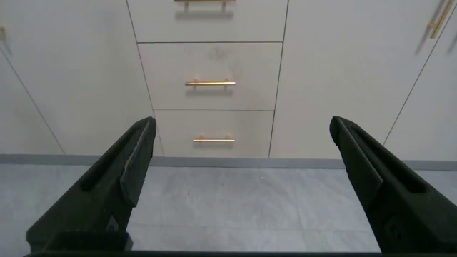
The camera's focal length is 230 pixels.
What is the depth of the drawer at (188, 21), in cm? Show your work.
Actual size ≈ 40.8 cm
Endpoints: (132, 21), (285, 21)
Apparent size = 285 − 132 = 153 px
Depth = focal length × actual size / apparent size = 230 × 40.8 / 153 = 61.3 cm
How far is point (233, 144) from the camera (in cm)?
90.5
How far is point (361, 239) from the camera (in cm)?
76.0
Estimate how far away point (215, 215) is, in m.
0.838
